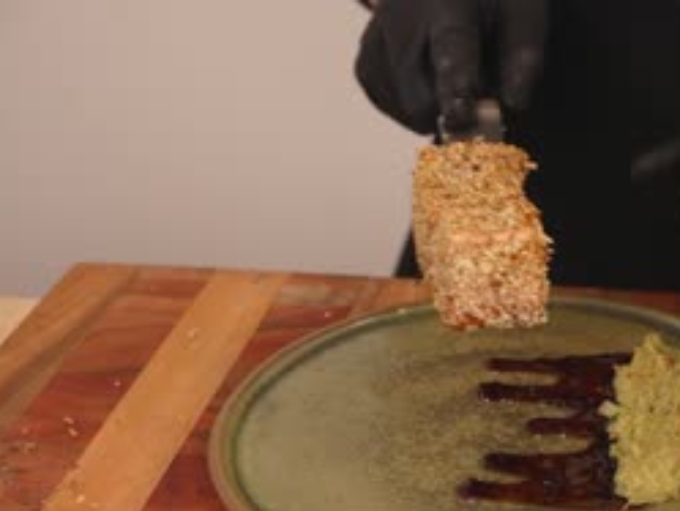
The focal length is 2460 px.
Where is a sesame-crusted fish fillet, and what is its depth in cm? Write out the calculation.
Location: (479, 236)
Opposite edges: (457, 143), (503, 326)
Size in pixels = √((503 - 457)² + (326 - 143)²) = 189 px
Physical size ≈ 9.2 cm
Depth = focal length × physical size / size in pixels = 2460 × 9.2 / 189 = 119.7 cm
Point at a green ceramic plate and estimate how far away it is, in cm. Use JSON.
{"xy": [430, 430], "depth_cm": 117.3}
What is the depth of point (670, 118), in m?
1.404
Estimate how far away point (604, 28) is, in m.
1.389
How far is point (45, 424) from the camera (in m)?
1.205
